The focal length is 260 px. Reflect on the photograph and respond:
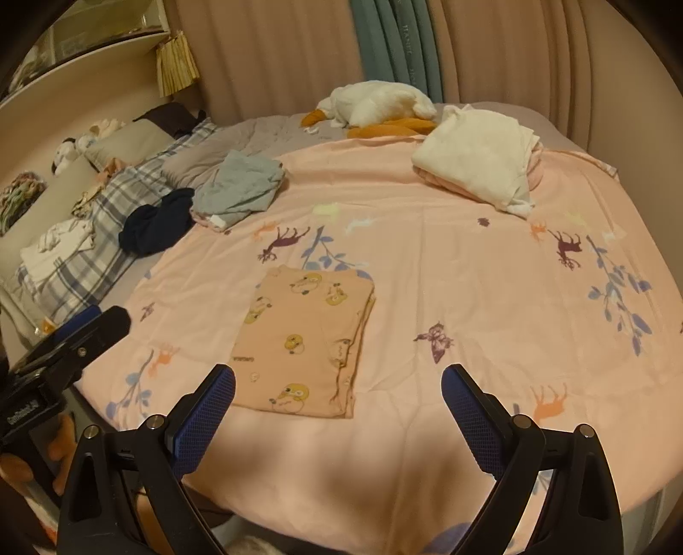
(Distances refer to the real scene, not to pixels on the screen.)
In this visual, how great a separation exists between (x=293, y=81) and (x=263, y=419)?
150.7 centimetres

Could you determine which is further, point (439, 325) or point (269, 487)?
point (439, 325)

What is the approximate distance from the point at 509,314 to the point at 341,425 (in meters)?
0.264

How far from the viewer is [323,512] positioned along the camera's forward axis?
198 mm

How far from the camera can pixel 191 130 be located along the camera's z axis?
1010 mm

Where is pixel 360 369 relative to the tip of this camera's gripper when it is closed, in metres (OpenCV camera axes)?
(0.022, 0.057, 0.178)

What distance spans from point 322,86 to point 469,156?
105.3 cm

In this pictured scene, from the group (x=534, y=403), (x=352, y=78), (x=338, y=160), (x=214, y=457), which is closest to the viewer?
(x=534, y=403)

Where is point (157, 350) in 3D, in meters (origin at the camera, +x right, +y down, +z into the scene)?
(-0.341, 0.107, 0.392)

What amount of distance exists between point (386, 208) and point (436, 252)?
0.172m

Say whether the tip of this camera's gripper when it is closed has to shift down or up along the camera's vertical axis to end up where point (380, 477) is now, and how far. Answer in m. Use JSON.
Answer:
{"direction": "down", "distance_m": 0.150}

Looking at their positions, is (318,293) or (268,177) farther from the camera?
(268,177)

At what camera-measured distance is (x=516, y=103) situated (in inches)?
32.59

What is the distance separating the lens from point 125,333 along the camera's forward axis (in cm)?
10.8

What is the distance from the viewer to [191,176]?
787mm

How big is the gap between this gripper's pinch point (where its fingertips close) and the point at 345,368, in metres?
0.187

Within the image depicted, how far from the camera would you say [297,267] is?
468 mm

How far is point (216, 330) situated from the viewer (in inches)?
15.81

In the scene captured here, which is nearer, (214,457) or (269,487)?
(269,487)

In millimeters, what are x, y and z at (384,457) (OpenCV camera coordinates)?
(45, 170, 229)

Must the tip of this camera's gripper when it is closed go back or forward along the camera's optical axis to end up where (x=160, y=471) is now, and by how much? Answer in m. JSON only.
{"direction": "back", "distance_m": 0.086}

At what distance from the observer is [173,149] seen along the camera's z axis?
36.15 inches

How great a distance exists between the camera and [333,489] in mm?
214

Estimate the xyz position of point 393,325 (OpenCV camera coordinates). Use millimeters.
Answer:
(70, 43, 342)

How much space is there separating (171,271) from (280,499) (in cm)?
56.7

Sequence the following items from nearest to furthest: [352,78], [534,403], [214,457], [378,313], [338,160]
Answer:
[534,403] < [214,457] < [378,313] < [338,160] < [352,78]

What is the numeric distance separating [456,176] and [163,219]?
786 millimetres
